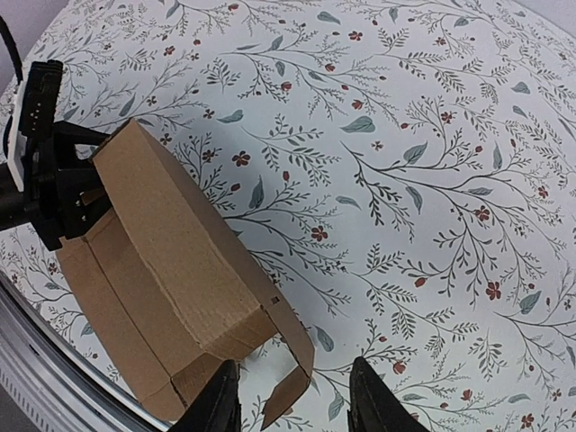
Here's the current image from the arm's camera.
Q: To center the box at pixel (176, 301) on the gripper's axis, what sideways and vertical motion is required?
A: left by 70 millimeters; down by 36 millimeters
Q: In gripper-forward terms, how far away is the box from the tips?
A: 75 millimeters
